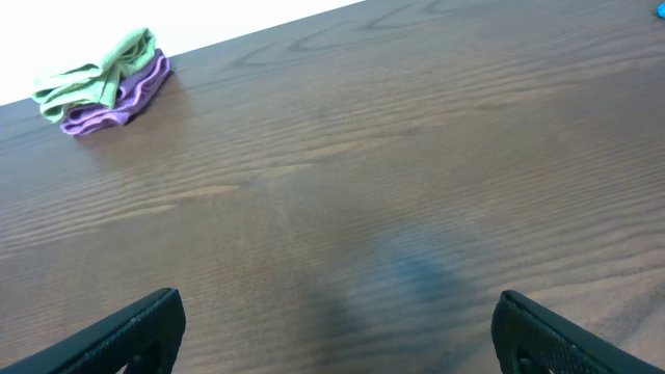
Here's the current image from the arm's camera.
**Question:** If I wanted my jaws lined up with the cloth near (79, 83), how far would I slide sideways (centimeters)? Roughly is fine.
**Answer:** left: 29cm

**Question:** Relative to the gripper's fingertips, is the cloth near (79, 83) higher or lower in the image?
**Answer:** higher

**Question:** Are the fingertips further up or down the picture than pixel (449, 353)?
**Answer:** up

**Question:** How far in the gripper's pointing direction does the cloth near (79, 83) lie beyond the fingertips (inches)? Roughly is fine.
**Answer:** approximately 12in

